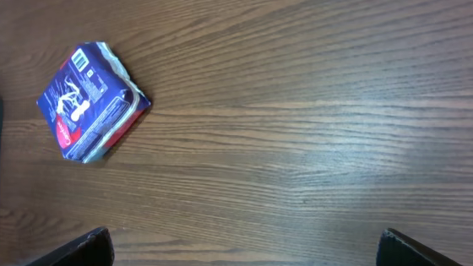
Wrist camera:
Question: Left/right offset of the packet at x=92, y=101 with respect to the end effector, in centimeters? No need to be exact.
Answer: Left 19 cm.

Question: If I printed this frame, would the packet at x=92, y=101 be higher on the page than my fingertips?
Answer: Yes.

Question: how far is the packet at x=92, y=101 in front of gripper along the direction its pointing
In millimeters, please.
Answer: Roughly 260 mm.

